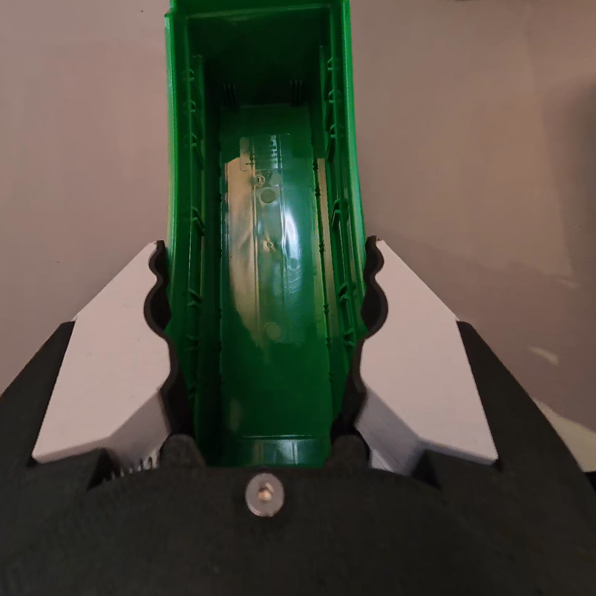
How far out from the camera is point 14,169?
26.4 centimetres

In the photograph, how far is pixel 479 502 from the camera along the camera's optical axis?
5.8 cm

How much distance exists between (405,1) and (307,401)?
15.40 inches

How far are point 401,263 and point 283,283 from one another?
0.118 m

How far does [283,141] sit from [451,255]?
18.2cm

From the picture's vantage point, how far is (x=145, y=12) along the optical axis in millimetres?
281

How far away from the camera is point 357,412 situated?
0.249ft

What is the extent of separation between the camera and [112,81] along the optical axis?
0.276 metres

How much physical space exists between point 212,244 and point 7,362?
0.222 metres

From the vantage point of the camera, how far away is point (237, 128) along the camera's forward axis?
24.7cm

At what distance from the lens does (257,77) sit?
9.23 inches

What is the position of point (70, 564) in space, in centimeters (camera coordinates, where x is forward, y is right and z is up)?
(4.3, -3.0, -3.5)

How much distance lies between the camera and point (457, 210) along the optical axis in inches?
12.12

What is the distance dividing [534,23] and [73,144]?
0.468 meters

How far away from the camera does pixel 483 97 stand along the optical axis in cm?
31.5

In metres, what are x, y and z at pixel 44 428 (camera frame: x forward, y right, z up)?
(0.059, -0.049, -0.025)

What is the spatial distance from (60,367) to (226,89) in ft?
0.819

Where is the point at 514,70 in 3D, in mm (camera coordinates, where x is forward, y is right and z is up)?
(319, 209, 226)
